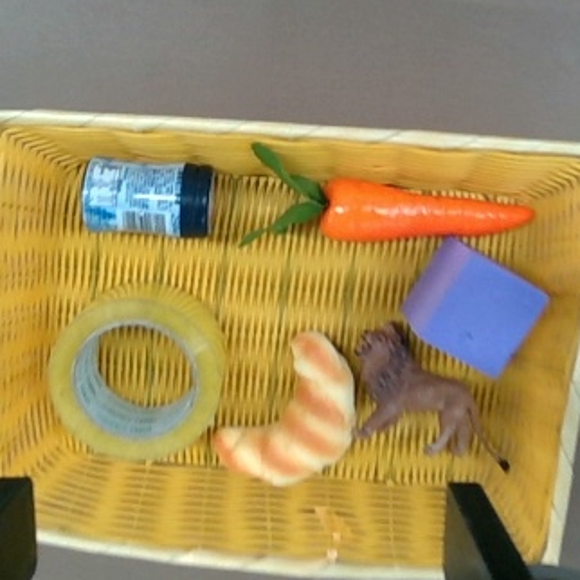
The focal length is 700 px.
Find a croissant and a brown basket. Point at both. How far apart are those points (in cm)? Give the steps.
Croissant: at (281, 453), depth ≈ 47.8 cm
Brown basket: at (366, 519), depth ≈ 47.9 cm
Gap in the image plane ≈ 7.5 cm
Depth gap = 47.9 - 47.8 = 0.1 cm
Distance = √(gap in the image plane² + depth gap²) = √(7.5² + 0.1²) = 7.5 cm
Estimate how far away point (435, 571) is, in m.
0.452
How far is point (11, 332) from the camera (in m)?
0.459
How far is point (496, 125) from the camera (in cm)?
46.8
